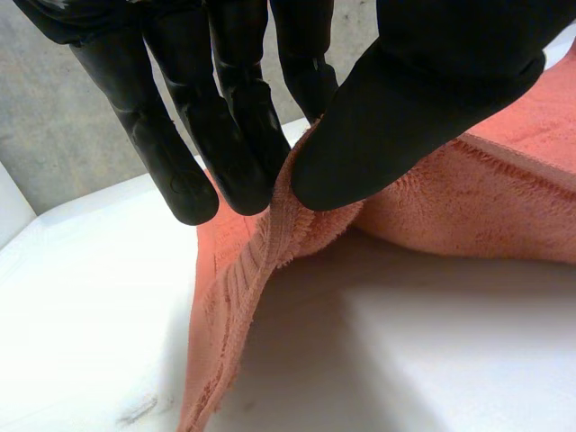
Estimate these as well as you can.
### How far does point 55,142 lie from the point of view of this shot?
61.4 cm

### In this picture, how far from the camera is point 57,295?
32.7 cm

### So how far away from us is point 266,54 in this picture?
65.4 cm

### Which of the two, point 98,133 or point 123,294, is further from the camera?
point 98,133

### What's the 3D distance point 57,295 to point 55,142?
40.3 cm

### How far back from the lens is point 121,127?
63.3 cm

